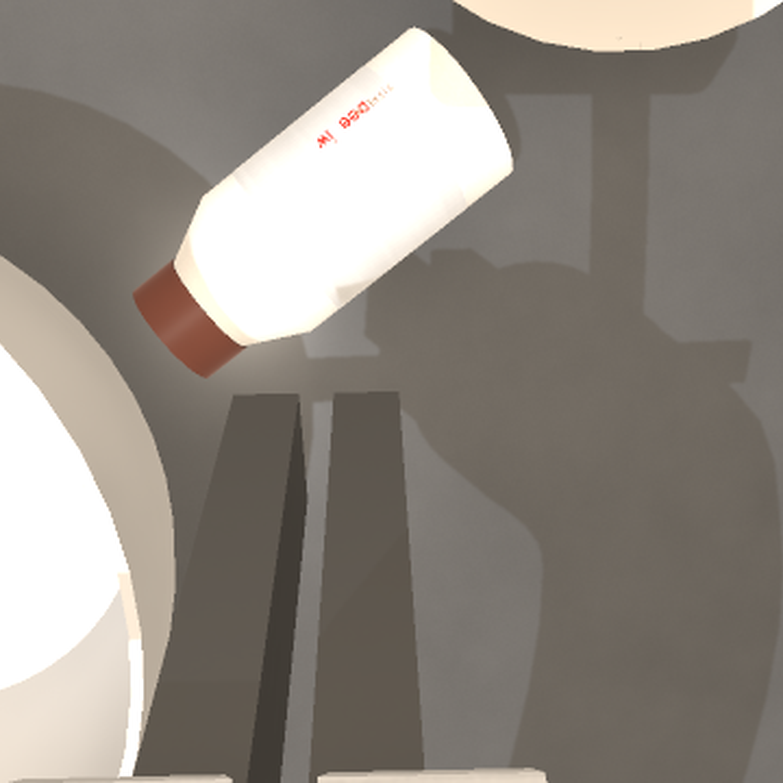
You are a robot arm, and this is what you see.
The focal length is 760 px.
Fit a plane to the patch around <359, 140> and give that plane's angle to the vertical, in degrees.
71
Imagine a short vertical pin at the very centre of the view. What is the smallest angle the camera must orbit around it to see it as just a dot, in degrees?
12
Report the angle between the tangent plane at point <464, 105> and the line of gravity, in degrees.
86
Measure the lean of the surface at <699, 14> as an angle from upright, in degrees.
59
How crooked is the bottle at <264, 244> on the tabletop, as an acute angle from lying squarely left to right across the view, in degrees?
38
